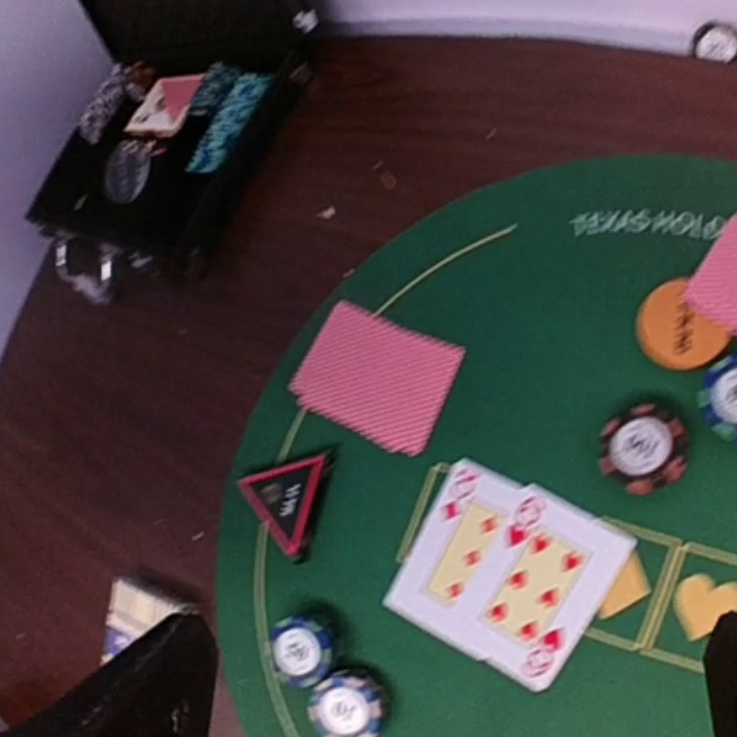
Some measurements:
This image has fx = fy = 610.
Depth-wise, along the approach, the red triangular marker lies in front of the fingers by 206 mm.
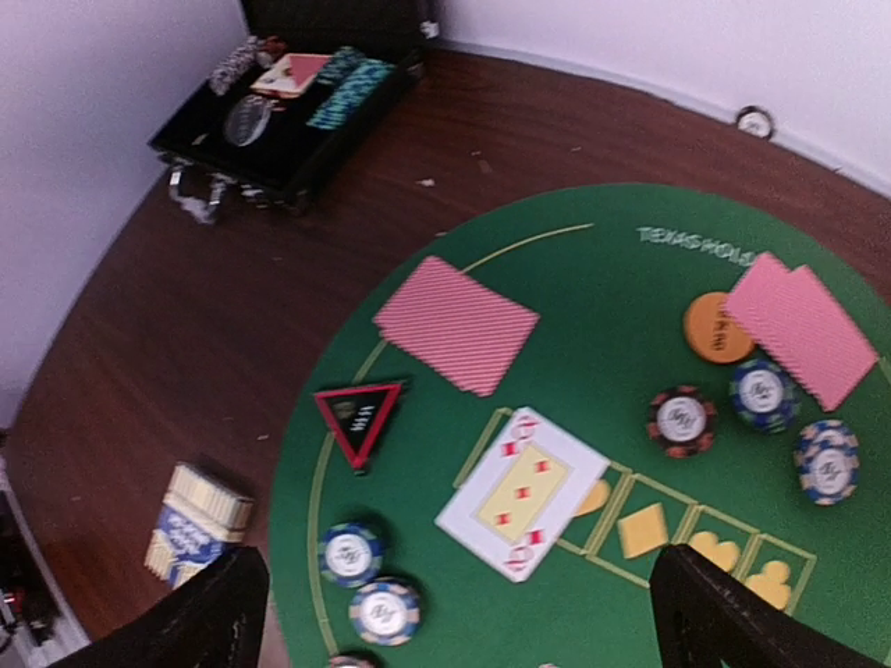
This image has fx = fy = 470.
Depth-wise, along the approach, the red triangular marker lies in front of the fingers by 189 mm.
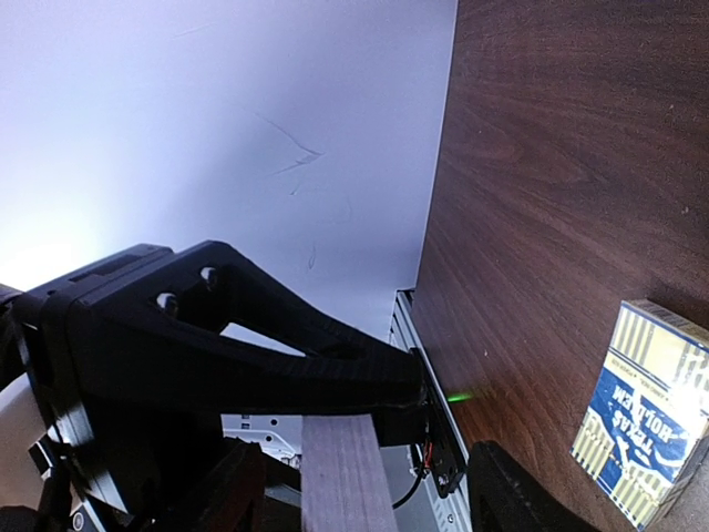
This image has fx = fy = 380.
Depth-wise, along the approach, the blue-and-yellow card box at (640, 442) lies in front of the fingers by 16 mm.
